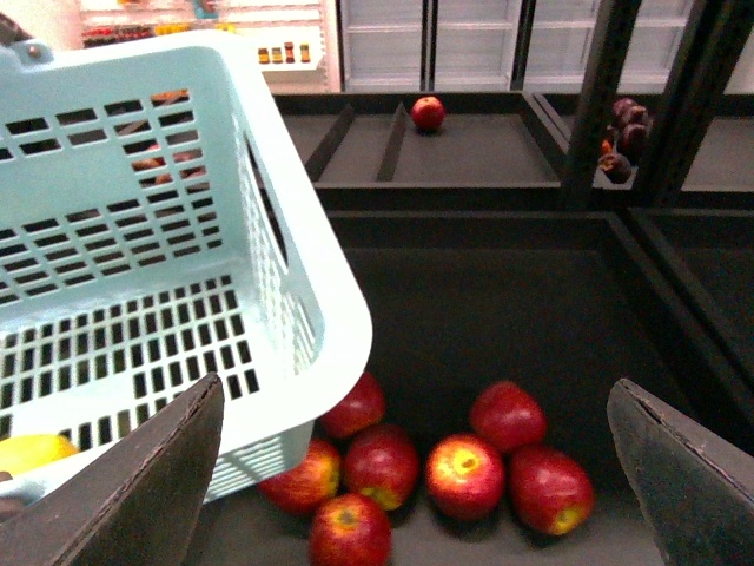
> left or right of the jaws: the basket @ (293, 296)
Left.
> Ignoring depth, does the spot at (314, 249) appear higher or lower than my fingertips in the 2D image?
Higher.
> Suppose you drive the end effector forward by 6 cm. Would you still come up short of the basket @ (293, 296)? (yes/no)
Yes.
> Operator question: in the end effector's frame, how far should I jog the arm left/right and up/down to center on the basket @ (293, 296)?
Left 5.1 cm; down 5.3 cm.
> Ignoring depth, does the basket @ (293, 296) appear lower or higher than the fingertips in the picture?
Higher.
